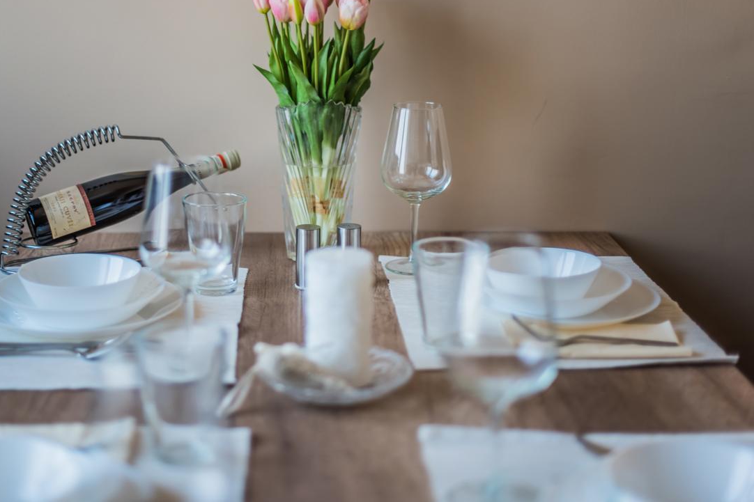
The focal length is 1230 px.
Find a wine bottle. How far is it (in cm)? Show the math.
Position in the image: (108, 199)
Edges: (30, 225), (238, 156)
Apparent span = sqrt((238 - 30)**2 + (225 - 156)**2) = 219 px
True span ~ 28.0 cm
Depth = focal length * true span / apparent span = 1230 * 28.0 / 219 = 157.3 cm
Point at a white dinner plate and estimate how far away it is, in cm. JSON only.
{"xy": [35, 329], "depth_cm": 130.9}
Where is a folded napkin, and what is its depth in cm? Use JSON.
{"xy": [58, 434], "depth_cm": 111.5}
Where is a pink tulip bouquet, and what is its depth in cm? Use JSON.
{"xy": [319, 84], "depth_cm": 154.1}
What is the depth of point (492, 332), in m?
1.103
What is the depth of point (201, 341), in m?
1.094
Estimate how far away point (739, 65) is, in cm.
168.2
